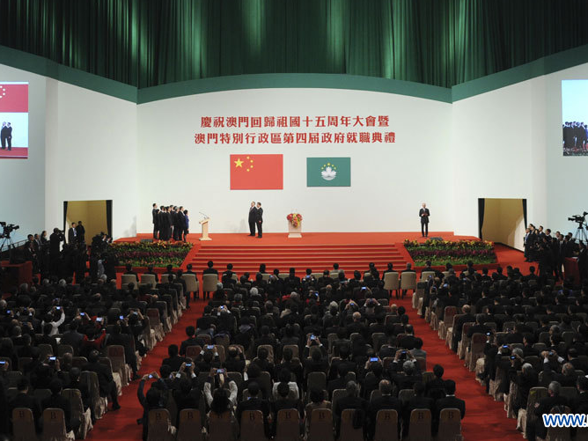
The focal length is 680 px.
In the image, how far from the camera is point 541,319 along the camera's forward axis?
33.9ft

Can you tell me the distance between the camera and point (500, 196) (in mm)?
21742

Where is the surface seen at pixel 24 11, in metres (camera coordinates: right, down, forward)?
(-8.63, -6.70, 21.69)

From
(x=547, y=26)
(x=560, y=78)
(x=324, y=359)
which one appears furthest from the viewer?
(x=547, y=26)

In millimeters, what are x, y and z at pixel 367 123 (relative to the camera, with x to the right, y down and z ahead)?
(2576, -3396, 23953)

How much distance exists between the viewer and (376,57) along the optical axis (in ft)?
89.0

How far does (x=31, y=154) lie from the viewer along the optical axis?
60.9ft

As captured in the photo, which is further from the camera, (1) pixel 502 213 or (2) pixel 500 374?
(1) pixel 502 213

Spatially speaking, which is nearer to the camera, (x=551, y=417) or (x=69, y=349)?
(x=551, y=417)

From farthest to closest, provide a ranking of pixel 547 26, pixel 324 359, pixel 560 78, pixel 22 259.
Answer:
pixel 547 26, pixel 560 78, pixel 22 259, pixel 324 359

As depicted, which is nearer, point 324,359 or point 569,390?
point 569,390

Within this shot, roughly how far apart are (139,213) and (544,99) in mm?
13907

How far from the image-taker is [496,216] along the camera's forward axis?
24.1 m

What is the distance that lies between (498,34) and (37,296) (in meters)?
19.5

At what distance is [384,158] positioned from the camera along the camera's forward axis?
946 inches

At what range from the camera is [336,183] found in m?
24.0

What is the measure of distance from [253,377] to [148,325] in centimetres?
422

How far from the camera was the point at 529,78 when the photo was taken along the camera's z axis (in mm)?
20415

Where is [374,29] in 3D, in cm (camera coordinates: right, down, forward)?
(319, -757, 2707)

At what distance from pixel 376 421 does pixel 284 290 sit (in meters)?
6.35

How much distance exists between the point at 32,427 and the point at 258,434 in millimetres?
2309

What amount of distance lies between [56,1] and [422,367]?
765 inches

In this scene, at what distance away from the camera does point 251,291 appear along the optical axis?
12649mm
